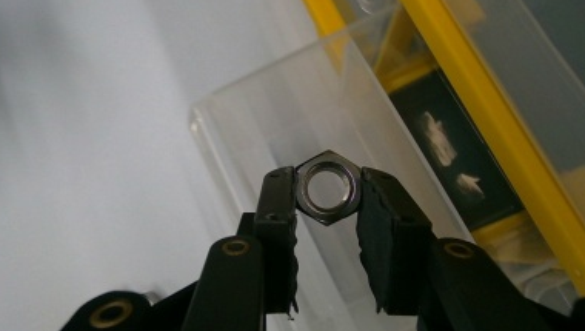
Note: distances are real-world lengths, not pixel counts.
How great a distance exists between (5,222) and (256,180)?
0.623ft

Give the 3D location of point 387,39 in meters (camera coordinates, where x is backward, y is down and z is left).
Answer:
(-0.172, -0.065, -0.049)

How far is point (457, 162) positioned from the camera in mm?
220

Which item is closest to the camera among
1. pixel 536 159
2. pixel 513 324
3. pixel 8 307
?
pixel 513 324

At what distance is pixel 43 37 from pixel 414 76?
11.76 inches

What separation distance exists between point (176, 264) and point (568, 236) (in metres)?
0.216

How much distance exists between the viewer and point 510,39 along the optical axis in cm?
12.1

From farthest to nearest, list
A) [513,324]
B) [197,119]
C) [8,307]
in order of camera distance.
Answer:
[8,307] > [197,119] > [513,324]

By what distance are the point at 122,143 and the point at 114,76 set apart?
5.8 centimetres

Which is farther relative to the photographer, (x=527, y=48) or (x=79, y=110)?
(x=79, y=110)

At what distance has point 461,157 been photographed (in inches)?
8.65

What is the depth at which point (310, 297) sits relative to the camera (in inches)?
8.69

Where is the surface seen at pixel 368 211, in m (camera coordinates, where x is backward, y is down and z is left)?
(-0.093, 0.013, -0.021)

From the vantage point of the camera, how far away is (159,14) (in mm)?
276

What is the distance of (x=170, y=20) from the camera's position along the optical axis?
0.274 metres

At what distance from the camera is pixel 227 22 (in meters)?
0.270

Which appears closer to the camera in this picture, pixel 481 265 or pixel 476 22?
pixel 481 265

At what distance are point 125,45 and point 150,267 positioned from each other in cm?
17.7

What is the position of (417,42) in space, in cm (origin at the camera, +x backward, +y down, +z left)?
(-19.1, -7.0, -7.1)

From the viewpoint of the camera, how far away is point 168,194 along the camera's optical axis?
0.242 meters

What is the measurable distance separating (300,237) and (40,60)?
0.841 ft

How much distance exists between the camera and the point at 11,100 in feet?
0.880

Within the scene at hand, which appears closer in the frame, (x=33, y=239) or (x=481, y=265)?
(x=481, y=265)
